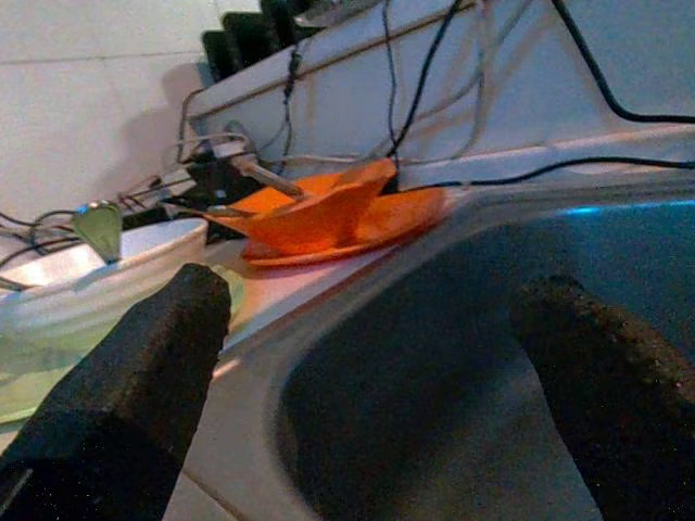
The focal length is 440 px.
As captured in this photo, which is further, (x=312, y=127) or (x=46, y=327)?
(x=312, y=127)

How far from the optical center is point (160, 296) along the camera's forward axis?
0.263 feet

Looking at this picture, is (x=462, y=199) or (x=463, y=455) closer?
(x=463, y=455)

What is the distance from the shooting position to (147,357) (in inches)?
2.58

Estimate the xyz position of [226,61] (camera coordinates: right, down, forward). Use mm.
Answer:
(-232, -374, 831)

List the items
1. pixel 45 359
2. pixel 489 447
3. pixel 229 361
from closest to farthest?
pixel 229 361, pixel 45 359, pixel 489 447

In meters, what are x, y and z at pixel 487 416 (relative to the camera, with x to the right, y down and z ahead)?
(0.121, 0.139, 0.378)

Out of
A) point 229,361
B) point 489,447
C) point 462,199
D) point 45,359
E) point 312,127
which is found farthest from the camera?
point 312,127

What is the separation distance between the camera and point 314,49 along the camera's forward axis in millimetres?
592

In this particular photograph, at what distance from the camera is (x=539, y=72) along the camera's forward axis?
43.9cm

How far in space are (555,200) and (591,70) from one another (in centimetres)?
11.0

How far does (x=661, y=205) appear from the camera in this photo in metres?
0.34

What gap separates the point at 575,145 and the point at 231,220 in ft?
1.15

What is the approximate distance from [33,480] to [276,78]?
0.69 metres

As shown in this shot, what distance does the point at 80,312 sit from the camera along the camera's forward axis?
250 mm

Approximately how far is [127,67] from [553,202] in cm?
78.6

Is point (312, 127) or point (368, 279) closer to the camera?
point (368, 279)

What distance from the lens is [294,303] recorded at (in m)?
0.32

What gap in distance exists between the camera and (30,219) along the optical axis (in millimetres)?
711

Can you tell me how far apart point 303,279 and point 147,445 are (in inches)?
11.89

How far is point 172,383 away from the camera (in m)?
0.07

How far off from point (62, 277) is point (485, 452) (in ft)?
1.22

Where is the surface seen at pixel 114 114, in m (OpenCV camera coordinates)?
(-0.427, -0.261, 0.796)
